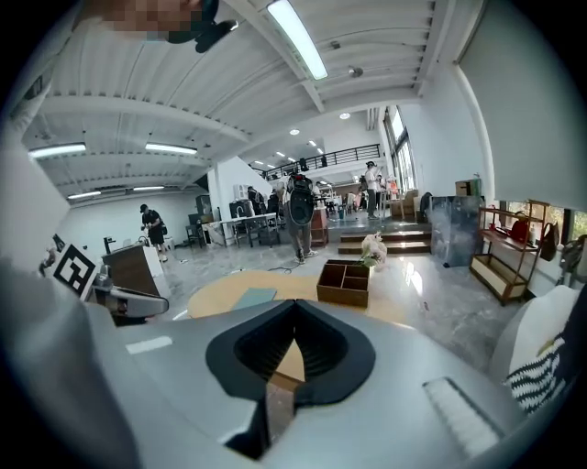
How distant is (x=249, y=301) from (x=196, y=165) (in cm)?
450.0

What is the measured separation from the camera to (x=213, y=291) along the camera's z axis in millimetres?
653

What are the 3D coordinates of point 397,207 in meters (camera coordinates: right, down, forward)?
(2.421, -0.589, 2.821)

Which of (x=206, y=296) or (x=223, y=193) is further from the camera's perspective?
(x=223, y=193)

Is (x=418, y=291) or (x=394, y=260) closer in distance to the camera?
(x=418, y=291)

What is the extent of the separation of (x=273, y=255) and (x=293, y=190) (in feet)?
4.373

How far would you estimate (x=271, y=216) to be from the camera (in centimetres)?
309.4

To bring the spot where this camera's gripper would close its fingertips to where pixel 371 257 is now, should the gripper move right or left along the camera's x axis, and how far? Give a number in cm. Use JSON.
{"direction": "right", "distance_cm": 28.4}

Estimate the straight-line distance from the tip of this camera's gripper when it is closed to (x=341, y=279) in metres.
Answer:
0.508

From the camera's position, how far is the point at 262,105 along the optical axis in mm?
1928

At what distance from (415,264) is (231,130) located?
12.798ft

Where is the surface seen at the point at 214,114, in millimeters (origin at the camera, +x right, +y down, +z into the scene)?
(-1463, -2128, 1806)

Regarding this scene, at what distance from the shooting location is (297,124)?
2339 mm

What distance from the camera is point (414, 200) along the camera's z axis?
2.572 metres

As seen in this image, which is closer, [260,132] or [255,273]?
[255,273]

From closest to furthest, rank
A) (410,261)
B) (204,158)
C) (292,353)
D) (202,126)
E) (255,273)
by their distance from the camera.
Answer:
(292,353) < (255,273) < (410,261) < (202,126) < (204,158)

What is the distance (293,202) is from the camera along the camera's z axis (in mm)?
1705

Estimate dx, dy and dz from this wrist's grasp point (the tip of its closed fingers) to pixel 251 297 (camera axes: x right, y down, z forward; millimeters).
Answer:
(-188, 237, 459)

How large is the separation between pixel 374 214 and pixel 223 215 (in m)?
4.442

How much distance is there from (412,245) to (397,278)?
34.32 inches

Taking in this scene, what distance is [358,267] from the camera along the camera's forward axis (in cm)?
50.5

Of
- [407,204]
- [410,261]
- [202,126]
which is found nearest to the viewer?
[410,261]

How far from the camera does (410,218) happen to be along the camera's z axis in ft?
8.228

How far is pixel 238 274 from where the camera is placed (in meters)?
0.855

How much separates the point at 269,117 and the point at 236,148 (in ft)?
4.287

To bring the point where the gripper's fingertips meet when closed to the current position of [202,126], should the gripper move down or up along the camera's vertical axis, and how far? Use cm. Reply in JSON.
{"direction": "up", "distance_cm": 195.3}

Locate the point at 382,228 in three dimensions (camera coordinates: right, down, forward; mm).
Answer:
(1575, -66, 2252)
